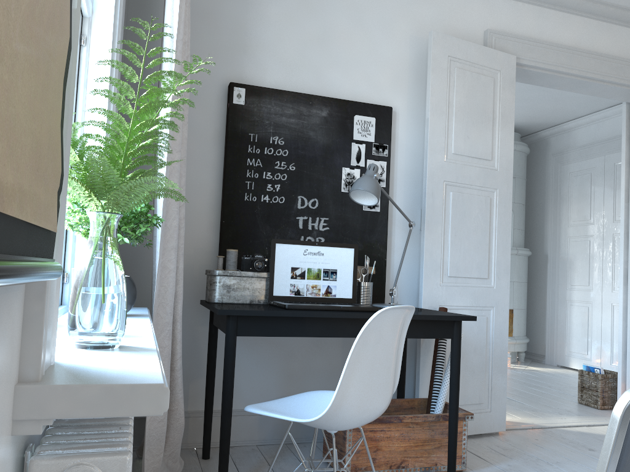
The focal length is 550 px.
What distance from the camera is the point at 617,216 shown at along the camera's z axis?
5596mm

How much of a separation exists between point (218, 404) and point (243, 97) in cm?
163

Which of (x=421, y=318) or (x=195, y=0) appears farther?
(x=195, y=0)

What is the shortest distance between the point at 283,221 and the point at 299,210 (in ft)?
0.36

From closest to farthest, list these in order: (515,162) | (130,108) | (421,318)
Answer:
(130,108), (421,318), (515,162)

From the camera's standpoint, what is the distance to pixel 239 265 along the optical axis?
2.86 meters

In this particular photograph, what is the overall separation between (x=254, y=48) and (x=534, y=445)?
273 cm

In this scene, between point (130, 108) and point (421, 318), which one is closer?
point (130, 108)

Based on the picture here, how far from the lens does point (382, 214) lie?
3.12m

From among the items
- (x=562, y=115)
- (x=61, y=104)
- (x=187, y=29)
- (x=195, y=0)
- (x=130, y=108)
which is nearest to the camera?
(x=61, y=104)

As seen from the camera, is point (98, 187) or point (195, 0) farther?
point (195, 0)

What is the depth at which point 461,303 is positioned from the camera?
317 centimetres

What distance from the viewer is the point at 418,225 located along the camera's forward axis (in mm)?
3257

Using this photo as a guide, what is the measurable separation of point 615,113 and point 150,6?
491 cm

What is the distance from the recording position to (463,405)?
3.17 m

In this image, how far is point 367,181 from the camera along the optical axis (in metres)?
2.59

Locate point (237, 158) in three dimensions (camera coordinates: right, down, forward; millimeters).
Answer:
(-407, -460, 2878)

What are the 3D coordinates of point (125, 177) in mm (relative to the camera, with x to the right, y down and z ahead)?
(-372, -134, 1072)

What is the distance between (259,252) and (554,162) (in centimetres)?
488

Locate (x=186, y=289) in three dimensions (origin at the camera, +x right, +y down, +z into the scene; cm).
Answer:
(-67, 23, 283)

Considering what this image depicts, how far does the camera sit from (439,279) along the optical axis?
10.2 feet

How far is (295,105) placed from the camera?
299 cm

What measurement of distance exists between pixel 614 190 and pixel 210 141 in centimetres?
458
